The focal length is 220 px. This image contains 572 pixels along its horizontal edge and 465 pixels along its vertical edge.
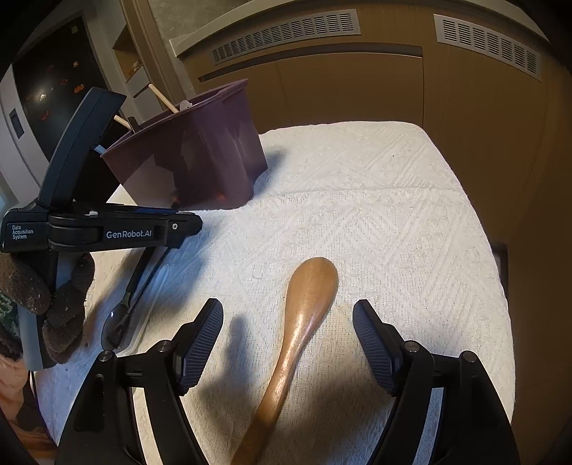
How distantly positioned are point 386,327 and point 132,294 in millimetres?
209

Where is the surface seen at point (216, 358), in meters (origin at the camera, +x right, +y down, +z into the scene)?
(-0.044, 0.073, 0.121)

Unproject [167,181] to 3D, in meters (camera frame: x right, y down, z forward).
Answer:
(-0.122, -0.063, 0.196)

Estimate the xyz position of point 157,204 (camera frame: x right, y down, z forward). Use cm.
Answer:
(-15.8, -4.7, 23.3)

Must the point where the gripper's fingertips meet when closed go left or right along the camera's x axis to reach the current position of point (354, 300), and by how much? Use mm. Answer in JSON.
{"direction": "right", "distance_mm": 40}

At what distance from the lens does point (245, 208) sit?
8.06 inches

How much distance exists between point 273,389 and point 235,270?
9.0 cm

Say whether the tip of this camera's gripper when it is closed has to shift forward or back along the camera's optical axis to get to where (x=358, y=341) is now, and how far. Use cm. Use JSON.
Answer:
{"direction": "back", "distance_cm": 1.9}

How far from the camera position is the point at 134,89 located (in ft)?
4.086

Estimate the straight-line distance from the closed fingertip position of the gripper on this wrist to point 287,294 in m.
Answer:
0.006

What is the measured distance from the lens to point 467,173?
1.473 feet

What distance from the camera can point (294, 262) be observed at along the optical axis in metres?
0.154

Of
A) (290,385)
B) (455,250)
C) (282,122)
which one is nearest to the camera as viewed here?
(290,385)

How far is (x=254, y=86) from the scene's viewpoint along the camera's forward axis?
64.9cm

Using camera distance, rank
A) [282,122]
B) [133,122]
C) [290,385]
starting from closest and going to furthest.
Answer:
1. [290,385]
2. [133,122]
3. [282,122]

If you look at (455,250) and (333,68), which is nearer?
(455,250)

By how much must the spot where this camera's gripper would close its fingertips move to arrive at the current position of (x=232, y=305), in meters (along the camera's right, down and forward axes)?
(-0.038, 0.006, 0.014)

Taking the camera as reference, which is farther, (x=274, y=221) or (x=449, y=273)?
(x=274, y=221)

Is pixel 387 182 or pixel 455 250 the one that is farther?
pixel 387 182

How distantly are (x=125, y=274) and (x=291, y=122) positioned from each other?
28.34 inches

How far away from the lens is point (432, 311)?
107 millimetres

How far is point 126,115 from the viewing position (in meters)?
1.450

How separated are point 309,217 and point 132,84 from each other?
2.239 metres

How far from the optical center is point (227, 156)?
170 millimetres

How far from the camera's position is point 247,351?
120 mm

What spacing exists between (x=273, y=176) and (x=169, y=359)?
20.1cm
